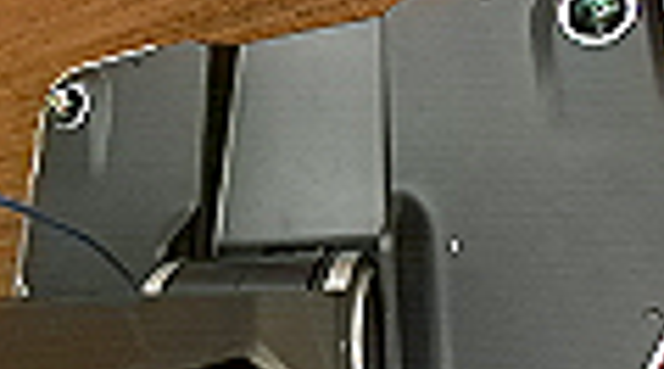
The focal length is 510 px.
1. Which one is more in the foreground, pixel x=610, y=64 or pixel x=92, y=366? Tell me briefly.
It's pixel x=92, y=366.
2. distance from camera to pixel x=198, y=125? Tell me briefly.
Its depth is about 20.6 inches.
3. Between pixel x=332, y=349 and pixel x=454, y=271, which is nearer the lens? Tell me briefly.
Pixel x=332, y=349 is nearer.
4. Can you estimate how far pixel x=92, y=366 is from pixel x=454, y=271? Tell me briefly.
Approximately 11.2 inches.
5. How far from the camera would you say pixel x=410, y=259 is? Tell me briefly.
Estimated at 15.7 inches.
